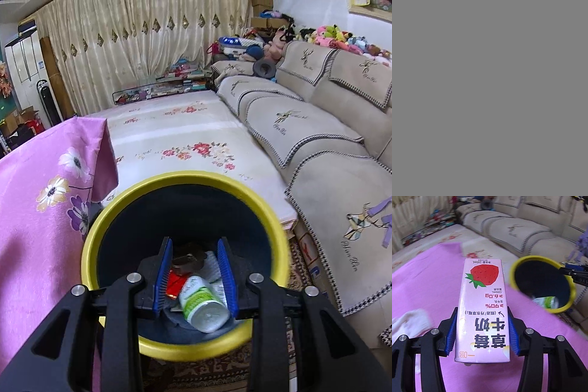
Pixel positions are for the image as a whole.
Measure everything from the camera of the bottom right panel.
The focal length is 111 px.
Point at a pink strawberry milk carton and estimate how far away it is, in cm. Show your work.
Pixel: (481, 290)
Edges: (458, 310), (507, 311)
Size in the image = sqrt((507 - 458)^2 + (311 - 310)^2) = 49 px
Physical size ≈ 4.5 cm
Depth = focal length * physical size / size in the image = 111 * 4.5 / 49 = 10.2 cm
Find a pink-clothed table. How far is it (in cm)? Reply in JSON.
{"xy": [424, 281], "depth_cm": 27.1}
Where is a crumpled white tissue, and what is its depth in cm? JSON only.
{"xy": [409, 323], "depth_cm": 19.7}
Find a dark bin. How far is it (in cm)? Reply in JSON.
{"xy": [541, 279], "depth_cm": 40.2}
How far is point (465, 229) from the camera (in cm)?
180.8
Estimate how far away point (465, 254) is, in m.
1.27
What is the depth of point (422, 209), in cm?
185.9
